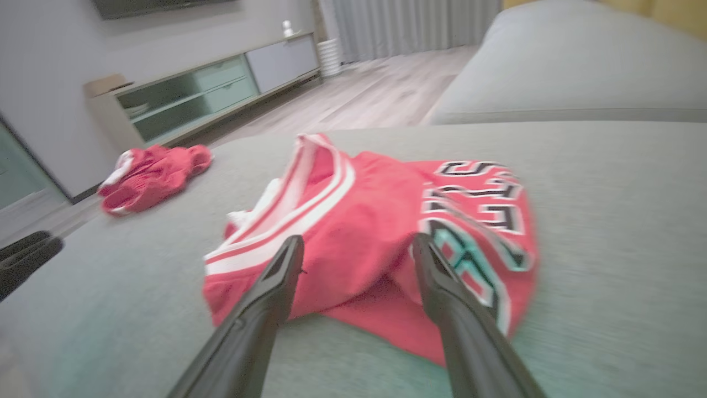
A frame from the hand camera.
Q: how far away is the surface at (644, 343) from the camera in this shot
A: Roughly 4.5 inches.
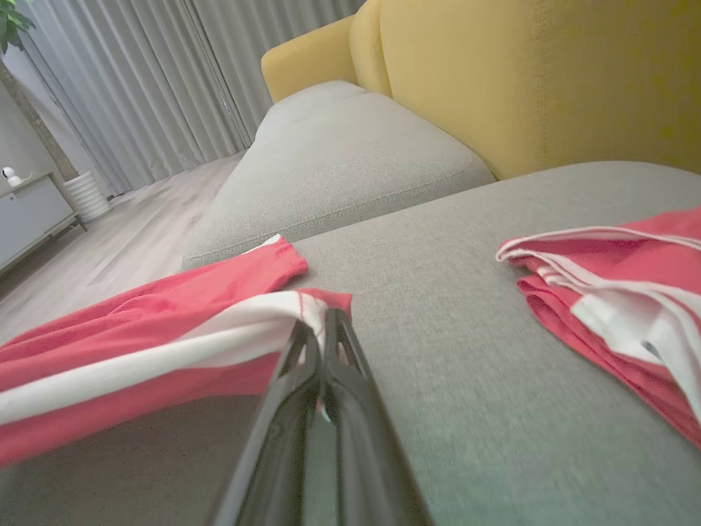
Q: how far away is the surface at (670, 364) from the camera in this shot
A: Roughly 5.7 inches.
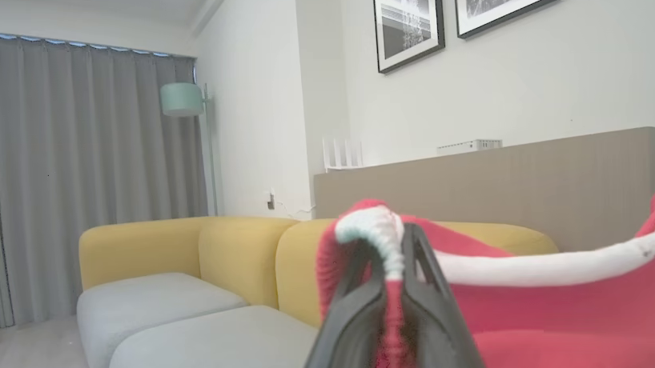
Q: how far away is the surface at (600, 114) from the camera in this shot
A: Roughly 42.1 inches.
